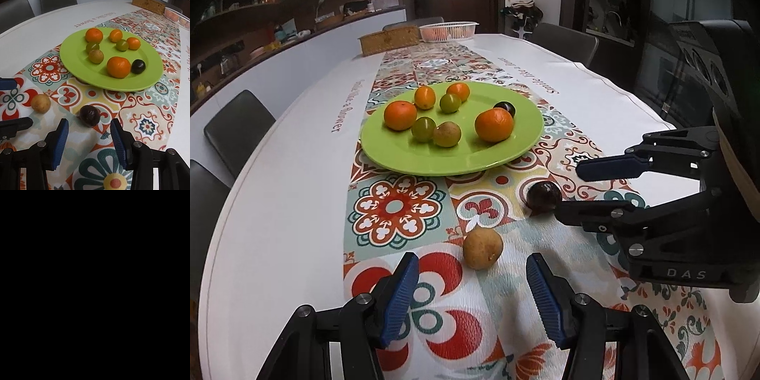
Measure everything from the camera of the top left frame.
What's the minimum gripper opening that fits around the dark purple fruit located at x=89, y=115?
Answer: I'd put it at 2.8 centimeters.
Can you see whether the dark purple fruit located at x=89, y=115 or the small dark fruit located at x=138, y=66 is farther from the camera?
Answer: Probably the small dark fruit.
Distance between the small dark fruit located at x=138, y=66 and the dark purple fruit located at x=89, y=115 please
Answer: That's roughly 12.7 centimeters.
